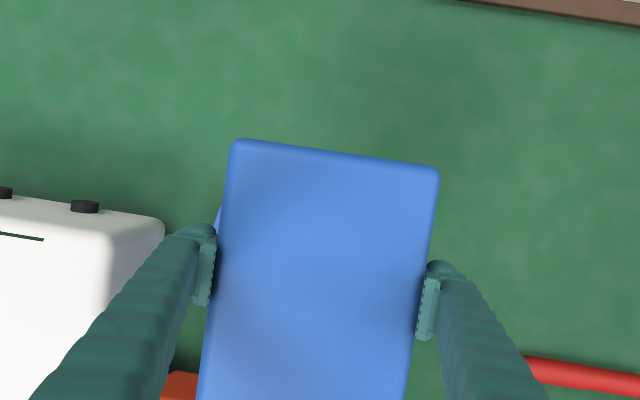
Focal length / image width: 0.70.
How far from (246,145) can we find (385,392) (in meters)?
0.17

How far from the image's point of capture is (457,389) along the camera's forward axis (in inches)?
6.18

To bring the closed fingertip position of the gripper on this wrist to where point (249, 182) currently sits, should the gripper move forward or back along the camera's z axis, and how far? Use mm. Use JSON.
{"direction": "back", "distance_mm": 31}

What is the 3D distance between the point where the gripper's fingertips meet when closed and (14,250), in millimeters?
293

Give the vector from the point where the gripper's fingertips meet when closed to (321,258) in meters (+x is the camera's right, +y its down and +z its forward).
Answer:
(0.003, -0.017, -0.029)

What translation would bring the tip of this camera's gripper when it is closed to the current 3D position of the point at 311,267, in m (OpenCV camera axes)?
(-0.003, -0.011, -0.029)

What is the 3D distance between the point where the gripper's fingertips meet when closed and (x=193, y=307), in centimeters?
31.3

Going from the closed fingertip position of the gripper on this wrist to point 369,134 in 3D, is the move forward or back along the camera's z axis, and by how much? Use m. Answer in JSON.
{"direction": "forward", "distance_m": 0.240}

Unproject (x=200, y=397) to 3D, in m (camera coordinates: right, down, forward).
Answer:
(-0.074, 0.122, 0.278)

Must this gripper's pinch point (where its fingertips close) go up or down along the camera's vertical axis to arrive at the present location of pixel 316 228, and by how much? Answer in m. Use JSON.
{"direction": "up", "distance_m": 0.035}

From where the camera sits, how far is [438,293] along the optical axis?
0.26 meters

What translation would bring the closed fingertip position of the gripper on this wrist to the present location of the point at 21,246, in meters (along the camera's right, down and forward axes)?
(-0.266, -0.010, 0.106)

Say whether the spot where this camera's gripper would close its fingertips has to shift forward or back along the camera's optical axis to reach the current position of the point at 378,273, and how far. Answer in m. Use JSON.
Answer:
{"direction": "back", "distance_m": 0.030}

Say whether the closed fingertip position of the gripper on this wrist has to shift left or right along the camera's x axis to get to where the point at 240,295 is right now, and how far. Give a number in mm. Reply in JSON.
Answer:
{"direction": "left", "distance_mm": 46}

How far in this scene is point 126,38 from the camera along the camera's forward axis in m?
0.54

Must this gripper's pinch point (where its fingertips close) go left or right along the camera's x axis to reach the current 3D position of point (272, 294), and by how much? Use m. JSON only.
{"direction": "left", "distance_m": 0.027}

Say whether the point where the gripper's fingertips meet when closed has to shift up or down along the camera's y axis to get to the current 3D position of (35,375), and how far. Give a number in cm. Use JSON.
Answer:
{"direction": "down", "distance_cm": 10.9}

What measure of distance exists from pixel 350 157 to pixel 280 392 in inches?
5.88

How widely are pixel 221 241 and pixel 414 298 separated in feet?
0.40

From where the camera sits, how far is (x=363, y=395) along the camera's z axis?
27.4 centimetres
